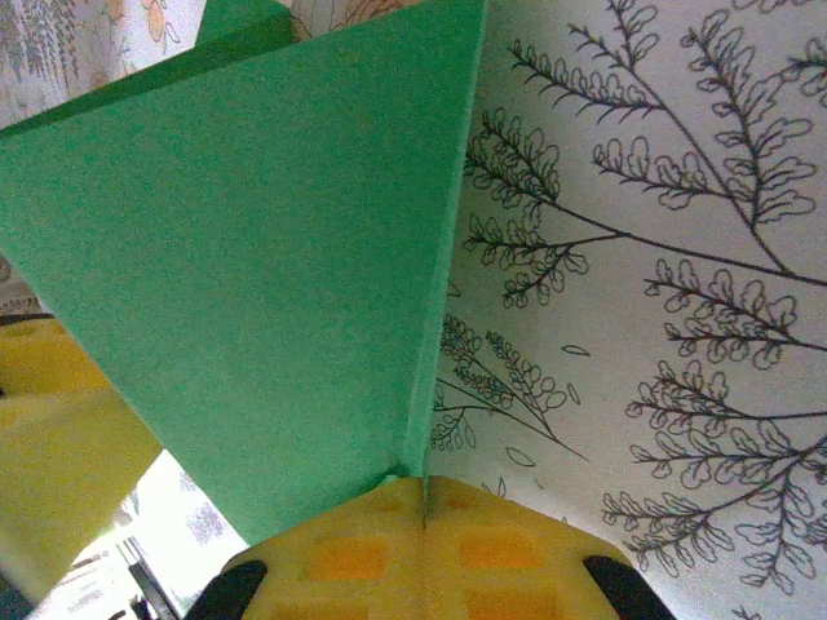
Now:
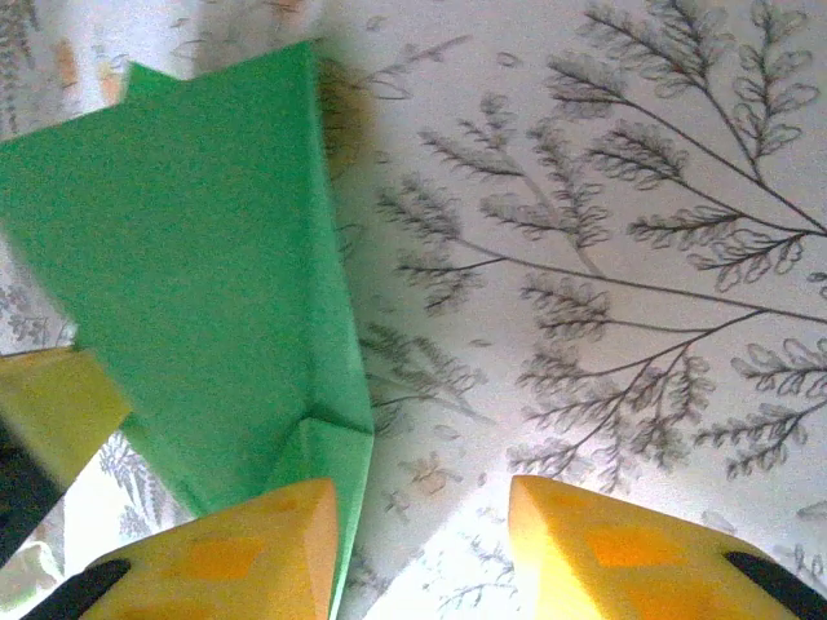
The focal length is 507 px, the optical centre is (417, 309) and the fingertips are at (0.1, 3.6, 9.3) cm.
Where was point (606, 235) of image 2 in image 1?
[806, 206]
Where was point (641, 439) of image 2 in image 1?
[822, 526]
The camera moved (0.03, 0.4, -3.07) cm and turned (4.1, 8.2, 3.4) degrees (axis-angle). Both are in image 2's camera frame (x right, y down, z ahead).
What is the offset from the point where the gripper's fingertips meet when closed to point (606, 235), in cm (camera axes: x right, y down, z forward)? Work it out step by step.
Same point in image 1: (806, 206)
Lens distortion: small
With the camera's turn undone = (806, 206) rotated by (-4.1, -8.2, -3.4) degrees = (693, 232)
Shift in x = 693 - 606 = 87 px
Pixels from centre = 693 - 417 = 276 px
Depth = (focal length × move right - pixels from centre × move ahead) / shift = (507 × 0.03 - 276 × (-3.07)) / 87 = (15.21 - (-847.32)) / 87 = 862.53 / 87 = 9.9 cm
Right of the camera = (x - centre x) × depth / focal length = (606 - 417) × 9.9 / 507 = 3.7 cm
Down from the camera = (y - centre y) × depth / focal length = (235 - 309) × 9.9 / 507 = -1.4 cm
From the fingertips = (right, down, depth) - fingertips = (3.7, -1.4, 9.9) - (0.1, 3.6, 9.3) = (3.6, -5.0, 0.6) cm
Is that point where the fingertips would close? no
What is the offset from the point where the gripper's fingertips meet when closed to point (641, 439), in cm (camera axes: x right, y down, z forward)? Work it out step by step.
Same point in image 1: (822, 526)
Lens distortion: small
With the camera's turn undone = (822, 526) rotated by (-4.1, -8.2, -3.4) degrees = (736, 525)
Shift in x = 736 - 641 = 95 px
Pixels from centre = 736 - 417 = 319 px
Depth = (focal length × move right - pixels from centre × move ahead) / shift = (507 × 0.03 - 319 × (-3.07)) / 95 = (15.21 - (-979.33)) / 95 = 994.54 / 95 = 10.5 cm
Right of the camera = (x - centre x) × depth / focal length = (641 - 417) × 10.5 / 507 = 4.6 cm
Down from the camera = (y - centre y) × depth / focal length = (439 - 309) × 10.5 / 507 = 2.7 cm
From the fingertips = (right, down, depth) - fingertips = (4.6, 2.7, 10.5) - (0.1, 3.6, 9.3) = (4.5, -0.9, 1.2) cm
Is that point where the fingertips would close? maybe
